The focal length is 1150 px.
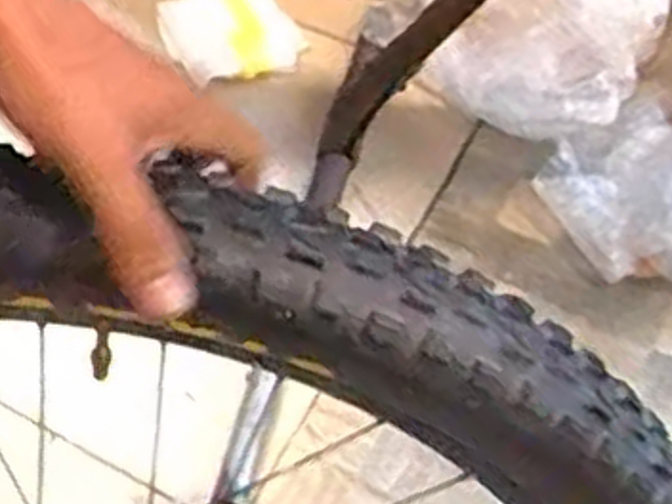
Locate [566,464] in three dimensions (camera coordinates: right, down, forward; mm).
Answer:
(95, 88, 492)

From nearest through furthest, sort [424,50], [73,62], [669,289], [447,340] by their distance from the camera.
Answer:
1. [73,62]
2. [447,340]
3. [669,289]
4. [424,50]

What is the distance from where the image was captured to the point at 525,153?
50.77 inches

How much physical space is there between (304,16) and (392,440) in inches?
23.14

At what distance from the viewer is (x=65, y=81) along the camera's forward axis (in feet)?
1.281

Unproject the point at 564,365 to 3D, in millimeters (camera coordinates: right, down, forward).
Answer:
(92, 46, 482)

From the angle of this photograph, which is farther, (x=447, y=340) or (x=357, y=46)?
(x=357, y=46)

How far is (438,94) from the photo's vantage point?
1.349 meters

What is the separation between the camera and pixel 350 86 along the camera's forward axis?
4.646ft

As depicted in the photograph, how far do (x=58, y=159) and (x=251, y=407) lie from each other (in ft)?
2.466

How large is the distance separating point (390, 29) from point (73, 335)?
21.64 inches

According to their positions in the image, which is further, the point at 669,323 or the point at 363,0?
the point at 363,0

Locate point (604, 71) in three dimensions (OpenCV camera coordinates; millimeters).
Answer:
(299, -203, 1321)

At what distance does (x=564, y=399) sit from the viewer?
0.472 m

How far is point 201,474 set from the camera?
44.72 inches

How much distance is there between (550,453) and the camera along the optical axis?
485 millimetres

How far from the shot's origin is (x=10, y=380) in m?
1.165

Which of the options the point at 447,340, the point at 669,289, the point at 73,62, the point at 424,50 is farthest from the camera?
the point at 424,50

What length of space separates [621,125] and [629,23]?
0.132 meters

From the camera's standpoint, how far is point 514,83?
4.310ft

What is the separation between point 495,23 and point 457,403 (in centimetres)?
94.4

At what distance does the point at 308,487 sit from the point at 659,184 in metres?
0.471

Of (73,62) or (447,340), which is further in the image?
(447,340)
